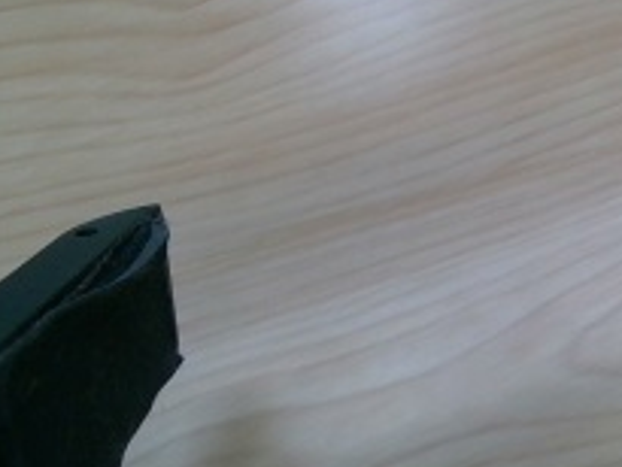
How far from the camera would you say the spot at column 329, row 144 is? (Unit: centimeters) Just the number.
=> 15.0
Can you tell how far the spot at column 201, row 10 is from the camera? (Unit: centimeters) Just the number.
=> 17.7
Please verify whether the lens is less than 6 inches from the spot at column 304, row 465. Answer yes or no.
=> Yes
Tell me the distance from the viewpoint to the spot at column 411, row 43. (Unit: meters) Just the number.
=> 0.164
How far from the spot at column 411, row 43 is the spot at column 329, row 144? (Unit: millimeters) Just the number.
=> 37
